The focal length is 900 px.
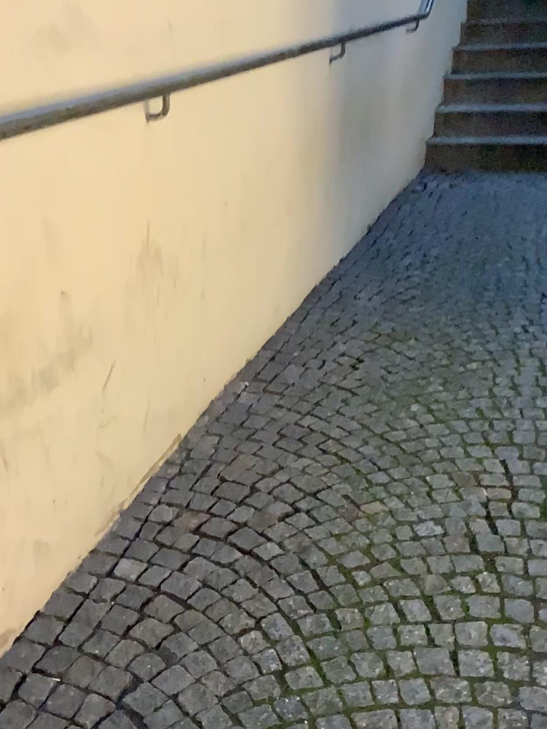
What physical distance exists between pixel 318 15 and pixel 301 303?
1012 millimetres

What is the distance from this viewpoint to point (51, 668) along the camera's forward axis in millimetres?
1517

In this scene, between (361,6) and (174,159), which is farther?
(361,6)

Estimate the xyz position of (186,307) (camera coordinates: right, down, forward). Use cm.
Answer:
(-22, -14, 231)

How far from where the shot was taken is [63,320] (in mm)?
1708

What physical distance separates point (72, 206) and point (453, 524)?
3.40ft

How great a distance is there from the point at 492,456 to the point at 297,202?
130cm

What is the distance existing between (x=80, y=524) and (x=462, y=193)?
11.8 feet

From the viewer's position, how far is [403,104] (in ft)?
16.2

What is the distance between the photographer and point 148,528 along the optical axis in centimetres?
193

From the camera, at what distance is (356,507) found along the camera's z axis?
202 cm

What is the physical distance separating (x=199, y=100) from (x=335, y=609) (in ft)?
4.33

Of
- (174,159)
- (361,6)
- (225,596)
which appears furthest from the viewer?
(361,6)

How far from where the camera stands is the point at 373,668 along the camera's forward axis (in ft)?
4.98

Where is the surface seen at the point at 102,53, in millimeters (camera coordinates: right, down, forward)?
(-338, -611, 1788)

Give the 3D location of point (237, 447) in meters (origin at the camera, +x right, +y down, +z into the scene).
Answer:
(-0.09, 0.21, 2.28)

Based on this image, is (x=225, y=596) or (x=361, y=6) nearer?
(x=225, y=596)

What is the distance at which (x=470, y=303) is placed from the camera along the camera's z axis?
130 inches

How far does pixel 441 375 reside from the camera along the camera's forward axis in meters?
2.70

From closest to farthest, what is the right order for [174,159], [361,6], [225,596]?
[225,596], [174,159], [361,6]

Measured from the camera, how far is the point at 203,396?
248 cm

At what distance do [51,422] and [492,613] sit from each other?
2.94ft
